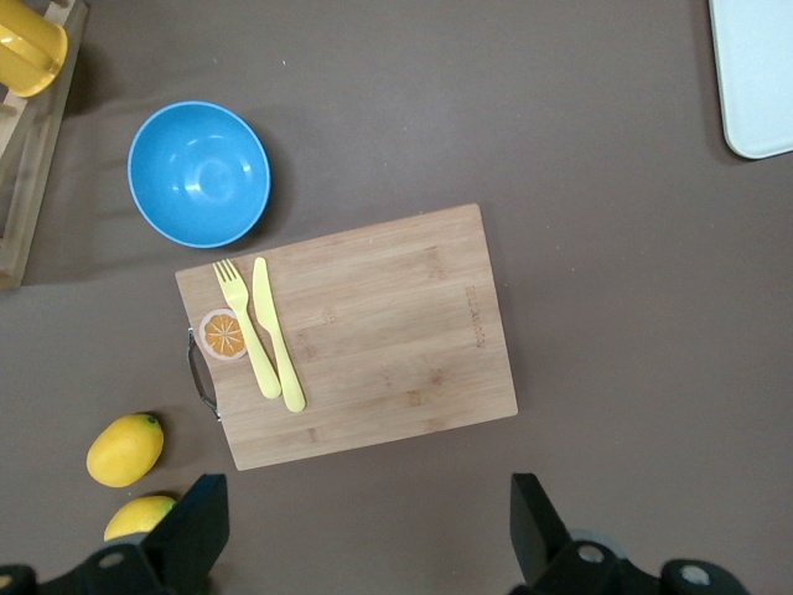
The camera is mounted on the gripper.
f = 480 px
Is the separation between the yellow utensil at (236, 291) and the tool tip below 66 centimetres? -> yes
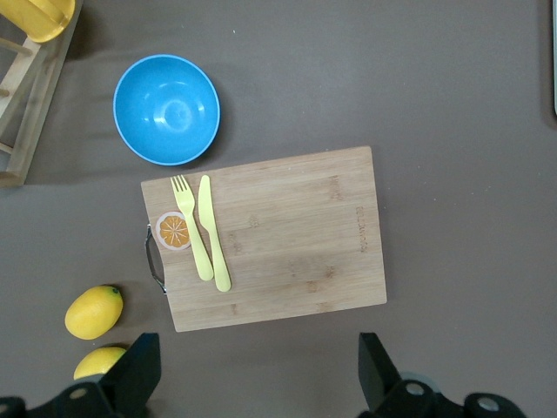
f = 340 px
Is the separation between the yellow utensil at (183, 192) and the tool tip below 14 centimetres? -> no
